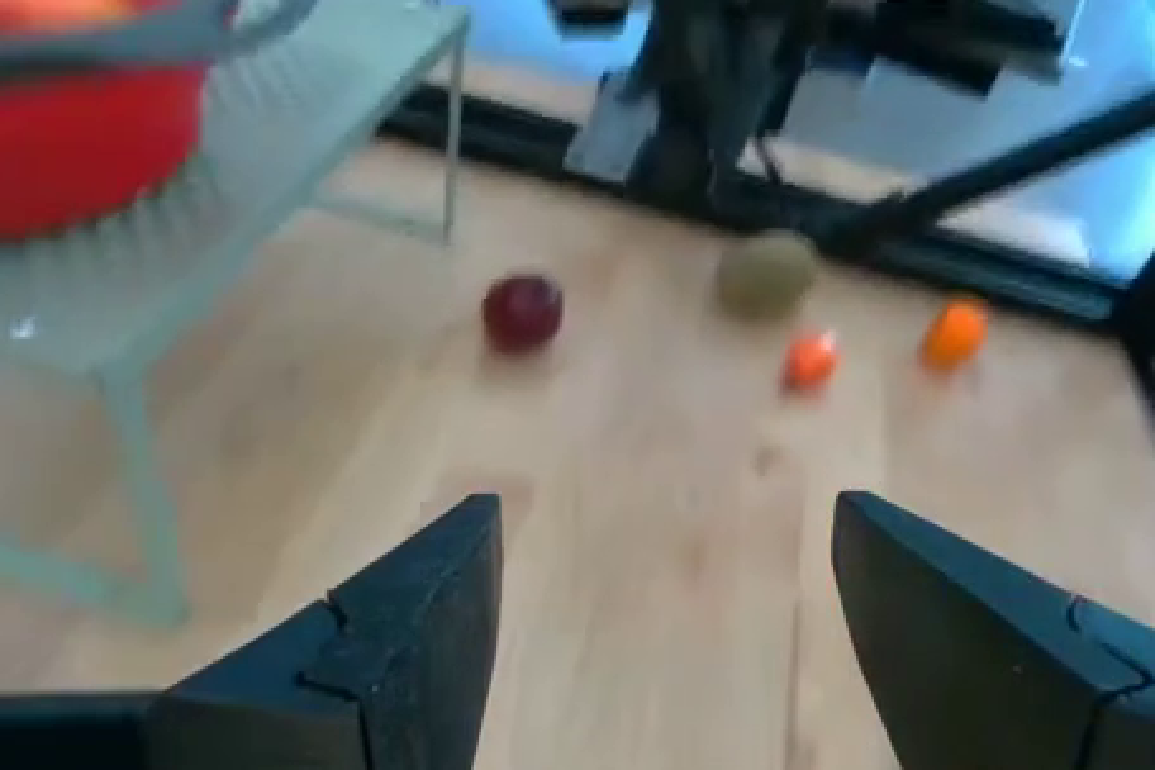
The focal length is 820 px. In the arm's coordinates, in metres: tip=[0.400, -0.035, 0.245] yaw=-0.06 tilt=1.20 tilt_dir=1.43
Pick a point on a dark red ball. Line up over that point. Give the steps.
Dark red ball: pixel (523, 310)
Spot straight below the gripper: below the picture
Error right in the picture ≈ -0.009 m
Error up in the picture ≈ 0.302 m
Picture right, in the arm's axes = (cos(yaw), sin(yaw)) = (cos(-0.06), sin(-0.06)) = (0.998, -0.060)
Picture up, in the arm's axes = (-sin(yaw), cos(yaw)) = (0.060, 0.998)
Move = error right · picture right + error up · picture up = -0.009 · (0.998, -0.060) + 0.302 · (0.060, 0.998) = (0.009, 0.302) m
Target = tip + move = (0.400, -0.035) + (0.009, 0.302) = (0.409, 0.267) m
Length of the move = √(0.009² + 0.302²) = 0.302 m
Lined up to begin with (within 0.02 m)? 0.302 ≥ 0.02, so no
